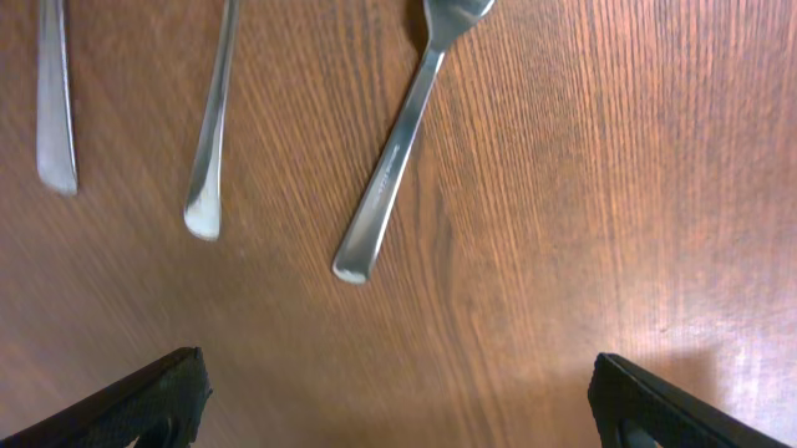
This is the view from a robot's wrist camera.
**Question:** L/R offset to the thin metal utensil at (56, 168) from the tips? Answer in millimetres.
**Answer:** Taken left-right from the claw, the thin metal utensil at (56, 168) is located 167 millimetres to the left.

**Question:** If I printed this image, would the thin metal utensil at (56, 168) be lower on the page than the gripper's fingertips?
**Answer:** No.

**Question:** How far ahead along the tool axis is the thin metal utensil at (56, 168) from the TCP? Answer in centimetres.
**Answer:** Along the tool axis, the thin metal utensil at (56, 168) sits beyond the tool tip by 11.6 centimetres.

